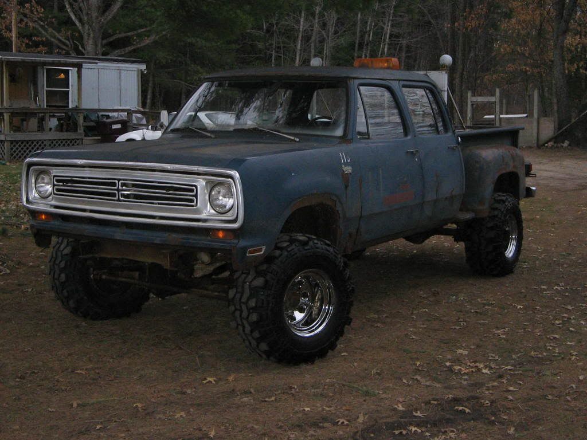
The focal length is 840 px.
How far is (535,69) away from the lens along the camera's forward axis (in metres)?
37.3

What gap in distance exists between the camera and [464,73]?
3462 cm

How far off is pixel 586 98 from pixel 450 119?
2903cm

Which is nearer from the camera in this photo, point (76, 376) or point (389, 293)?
point (76, 376)

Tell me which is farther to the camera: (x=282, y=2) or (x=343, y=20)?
(x=343, y=20)

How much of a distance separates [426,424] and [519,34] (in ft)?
133

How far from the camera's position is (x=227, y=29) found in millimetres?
15203

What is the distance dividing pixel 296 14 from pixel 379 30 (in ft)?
25.3

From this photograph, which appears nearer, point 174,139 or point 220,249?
point 220,249

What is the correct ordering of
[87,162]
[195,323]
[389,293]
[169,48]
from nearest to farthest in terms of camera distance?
[87,162]
[195,323]
[389,293]
[169,48]

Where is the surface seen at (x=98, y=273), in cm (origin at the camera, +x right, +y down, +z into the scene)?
(-147, 40, 630)

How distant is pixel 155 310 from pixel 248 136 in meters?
1.79

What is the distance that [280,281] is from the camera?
5383mm

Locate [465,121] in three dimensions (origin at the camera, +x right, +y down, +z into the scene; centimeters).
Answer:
(618, -353, 3009)

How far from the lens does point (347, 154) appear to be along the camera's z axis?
6.15 metres

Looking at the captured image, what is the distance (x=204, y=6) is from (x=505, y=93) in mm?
40162

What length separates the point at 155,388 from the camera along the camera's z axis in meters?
5.07

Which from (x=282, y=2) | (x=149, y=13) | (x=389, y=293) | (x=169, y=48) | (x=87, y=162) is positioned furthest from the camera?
(x=169, y=48)

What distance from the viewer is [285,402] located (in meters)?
4.83

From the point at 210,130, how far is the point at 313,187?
1.42 m

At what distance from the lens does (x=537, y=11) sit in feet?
103

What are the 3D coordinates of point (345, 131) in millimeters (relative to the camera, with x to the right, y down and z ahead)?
(399, -673, 6375)

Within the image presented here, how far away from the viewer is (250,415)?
461 centimetres
